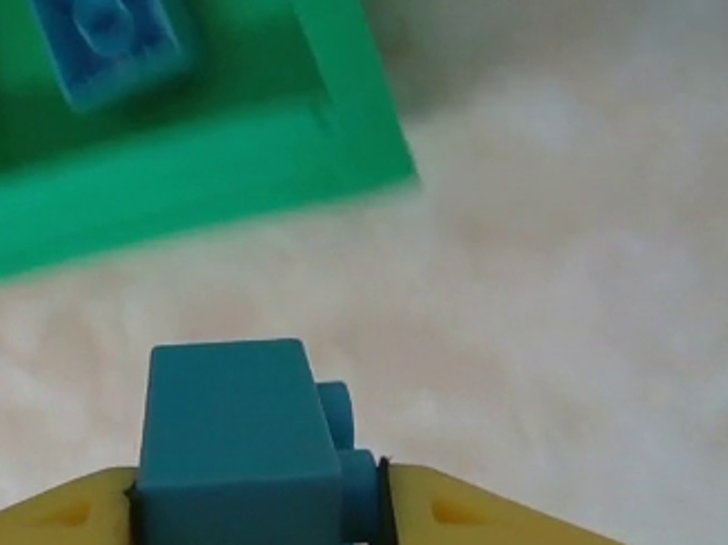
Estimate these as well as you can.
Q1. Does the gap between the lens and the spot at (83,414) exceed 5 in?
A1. Yes

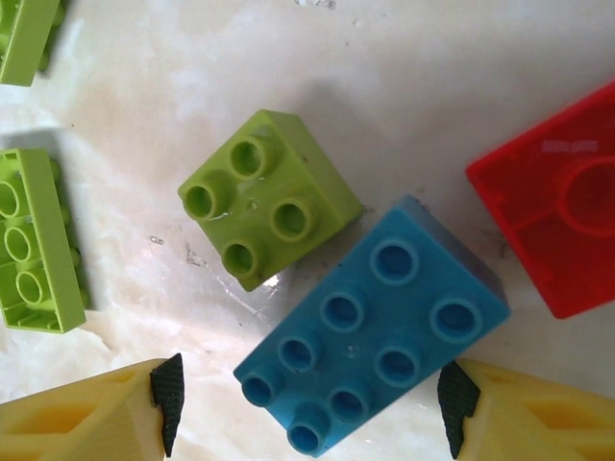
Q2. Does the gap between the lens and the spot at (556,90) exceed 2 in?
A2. Yes

